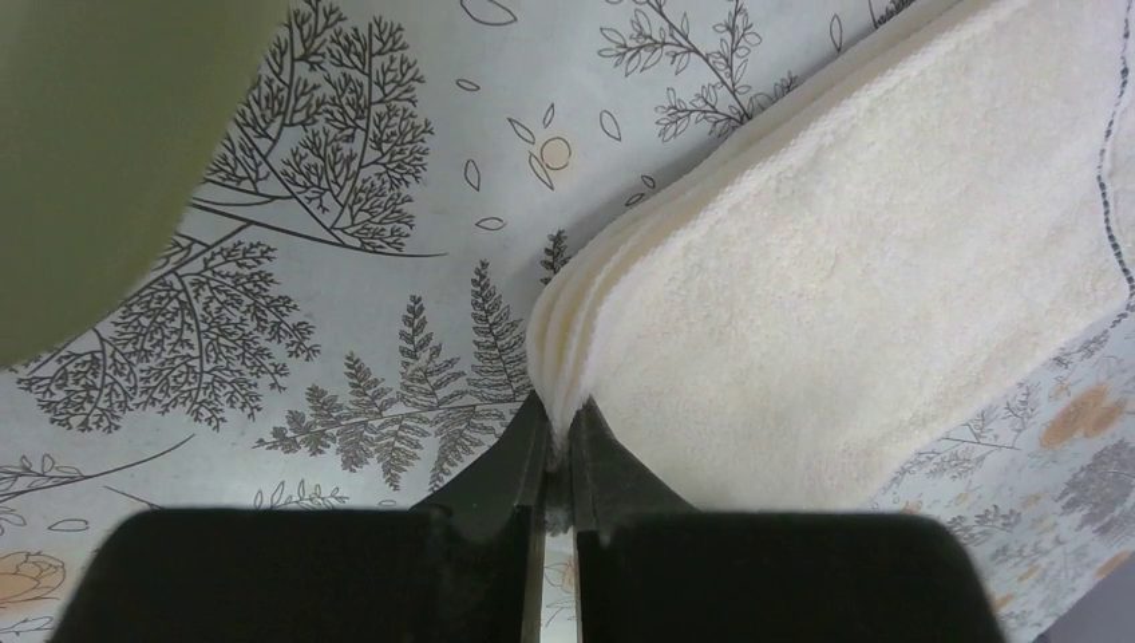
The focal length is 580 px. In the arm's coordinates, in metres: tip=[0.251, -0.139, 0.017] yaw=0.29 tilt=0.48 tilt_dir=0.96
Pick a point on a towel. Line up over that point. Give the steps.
Towel: at (790, 320)
Going straight down, the gripper lands at: (541, 370)
Offset right in the picture ≈ 0.072 m
Offset up in the picture ≈ 0.007 m
Picture right, in the arm's axes = (cos(yaw), sin(yaw)) = (cos(0.29), sin(0.29)) = (0.958, 0.286)
Picture up, in the arm's axes = (-sin(yaw), cos(yaw)) = (-0.286, 0.958)
Move = offset right × picture right + offset up × picture up = 0.072 × (0.958, 0.286) + 0.007 × (-0.286, 0.958) = (0.067, 0.027) m
New position = tip + move = (0.251, -0.139) + (0.067, 0.027) = (0.318, -0.112) m
Distance to move = √(0.067² + 0.027²) = 0.072 m
Lined up before moving (within 0.02 m)? 0.072 ≥ 0.02, so no
